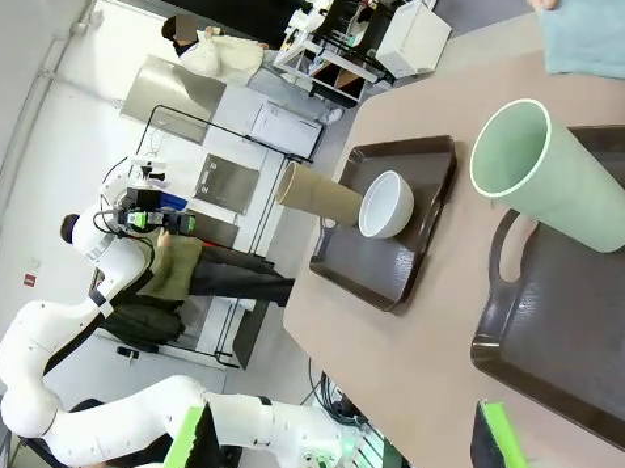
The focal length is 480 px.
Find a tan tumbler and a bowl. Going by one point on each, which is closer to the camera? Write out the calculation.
Tan tumbler: pixel (303, 189), depth ≈ 85.6 cm
Bowl: pixel (385, 214), depth ≈ 75.4 cm
Comparison: 75.4 < 85.6
Closer to the camera: bowl
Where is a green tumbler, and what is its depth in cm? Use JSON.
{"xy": [586, 207], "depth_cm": 34.9}
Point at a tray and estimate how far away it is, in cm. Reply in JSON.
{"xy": [376, 270], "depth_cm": 80.3}
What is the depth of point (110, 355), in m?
4.508
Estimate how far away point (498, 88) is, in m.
0.638
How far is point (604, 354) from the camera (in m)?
0.383
